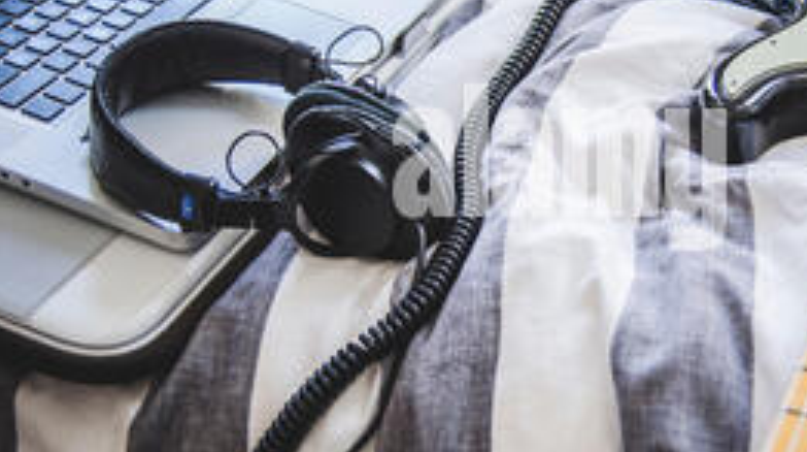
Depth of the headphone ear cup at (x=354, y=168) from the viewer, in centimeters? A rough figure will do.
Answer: 57 centimeters
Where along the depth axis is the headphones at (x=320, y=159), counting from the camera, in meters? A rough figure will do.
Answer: 0.57 meters
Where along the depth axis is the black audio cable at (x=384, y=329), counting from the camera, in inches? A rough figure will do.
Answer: 23 inches
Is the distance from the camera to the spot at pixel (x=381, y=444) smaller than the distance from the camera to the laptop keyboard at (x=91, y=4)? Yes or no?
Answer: Yes
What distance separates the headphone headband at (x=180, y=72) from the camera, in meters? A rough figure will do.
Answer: 0.66 meters
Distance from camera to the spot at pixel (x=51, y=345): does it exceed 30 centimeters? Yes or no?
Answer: Yes
